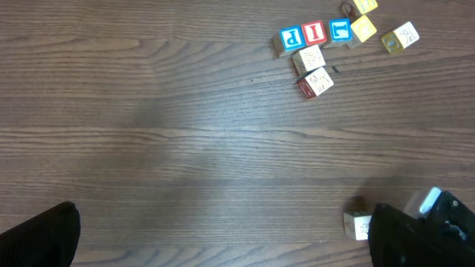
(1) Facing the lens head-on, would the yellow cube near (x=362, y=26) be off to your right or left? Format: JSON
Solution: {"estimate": "left"}
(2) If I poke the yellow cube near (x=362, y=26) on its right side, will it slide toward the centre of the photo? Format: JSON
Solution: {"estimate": "yes"}
